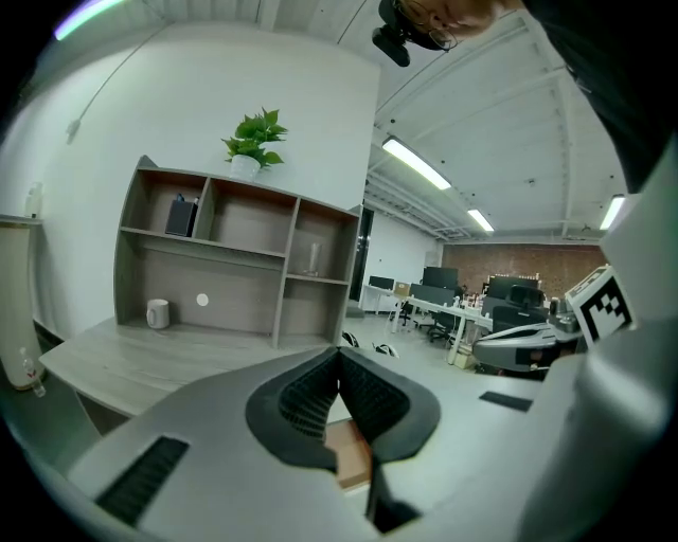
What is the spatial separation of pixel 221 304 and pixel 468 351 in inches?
103.41

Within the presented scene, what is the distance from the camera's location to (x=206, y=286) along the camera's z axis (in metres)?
0.51

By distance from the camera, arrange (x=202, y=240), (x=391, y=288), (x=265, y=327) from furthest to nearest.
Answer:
1. (x=391, y=288)
2. (x=265, y=327)
3. (x=202, y=240)

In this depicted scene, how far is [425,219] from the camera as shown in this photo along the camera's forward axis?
407.9cm

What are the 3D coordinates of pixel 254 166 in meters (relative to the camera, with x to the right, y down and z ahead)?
(-0.294, -0.362, 0.461)

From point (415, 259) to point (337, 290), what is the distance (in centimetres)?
461.1

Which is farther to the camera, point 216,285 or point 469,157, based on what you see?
point 469,157

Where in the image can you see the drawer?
(351, 449)

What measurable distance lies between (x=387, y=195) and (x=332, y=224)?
10.831ft

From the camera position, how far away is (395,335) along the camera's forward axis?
9.372ft

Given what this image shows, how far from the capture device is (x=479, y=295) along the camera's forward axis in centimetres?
176.1

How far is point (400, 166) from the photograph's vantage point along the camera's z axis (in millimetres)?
2289

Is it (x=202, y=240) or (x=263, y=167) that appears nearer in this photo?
(x=202, y=240)

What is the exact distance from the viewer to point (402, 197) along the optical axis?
2.99 meters

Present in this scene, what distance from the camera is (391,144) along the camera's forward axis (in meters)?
1.40

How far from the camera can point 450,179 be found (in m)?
2.26

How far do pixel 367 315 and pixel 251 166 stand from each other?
3.92 m

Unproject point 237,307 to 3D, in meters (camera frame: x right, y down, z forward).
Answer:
(-0.404, 0.149, 0.566)
